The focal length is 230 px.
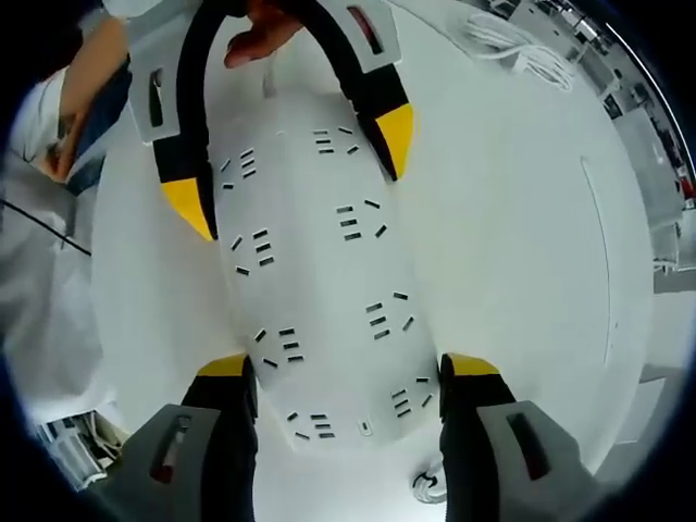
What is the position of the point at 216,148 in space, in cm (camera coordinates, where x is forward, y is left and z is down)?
(10.4, 7.4, -6.3)

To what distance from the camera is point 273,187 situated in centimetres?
10.1

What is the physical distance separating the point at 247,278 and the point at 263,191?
0.136ft

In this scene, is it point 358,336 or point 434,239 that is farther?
point 434,239

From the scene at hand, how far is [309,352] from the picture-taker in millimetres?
94

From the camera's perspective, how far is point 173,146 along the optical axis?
7.0cm

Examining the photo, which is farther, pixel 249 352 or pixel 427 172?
pixel 427 172

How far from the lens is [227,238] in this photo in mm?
101

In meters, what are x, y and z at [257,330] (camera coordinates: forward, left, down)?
(0.096, 0.042, 0.032)

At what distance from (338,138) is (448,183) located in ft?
0.255

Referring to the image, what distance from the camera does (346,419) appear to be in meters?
0.090

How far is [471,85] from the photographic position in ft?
0.494

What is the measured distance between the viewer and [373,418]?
0.298 ft

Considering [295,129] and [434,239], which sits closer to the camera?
[295,129]

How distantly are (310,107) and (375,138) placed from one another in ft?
0.138

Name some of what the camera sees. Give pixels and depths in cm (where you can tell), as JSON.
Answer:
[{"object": "coil", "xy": [431, 484]}, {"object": "strip", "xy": [315, 272], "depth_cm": 9.7}]

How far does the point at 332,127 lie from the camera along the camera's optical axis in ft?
0.357

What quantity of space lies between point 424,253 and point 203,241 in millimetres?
136
